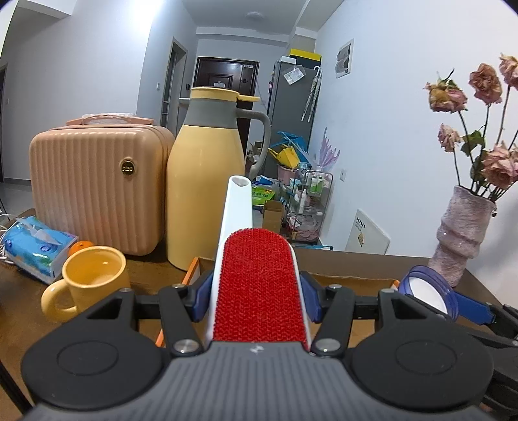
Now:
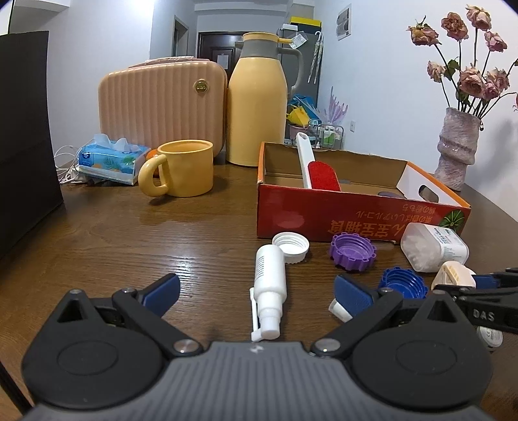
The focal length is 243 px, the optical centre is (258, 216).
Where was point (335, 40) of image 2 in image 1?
[333, 78]
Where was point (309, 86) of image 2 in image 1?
[303, 124]
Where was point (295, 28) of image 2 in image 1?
[294, 61]
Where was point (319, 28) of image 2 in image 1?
[318, 63]
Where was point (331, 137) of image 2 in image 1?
[319, 185]
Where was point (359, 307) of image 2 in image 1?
on the gripper
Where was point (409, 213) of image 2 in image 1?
out of view
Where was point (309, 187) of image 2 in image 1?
hidden
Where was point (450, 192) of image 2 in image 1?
hidden
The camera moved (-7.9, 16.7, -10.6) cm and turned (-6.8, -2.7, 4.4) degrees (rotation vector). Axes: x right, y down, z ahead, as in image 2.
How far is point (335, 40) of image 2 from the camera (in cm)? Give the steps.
Match in image 1: (333, 78)
Lens distortion: too large to triangulate
Depth by eye: about 198.8 cm
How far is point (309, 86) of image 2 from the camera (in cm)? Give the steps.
Match in image 1: (303, 124)
Lens distortion: too large to triangulate
Depth by eye: about 271.7 cm
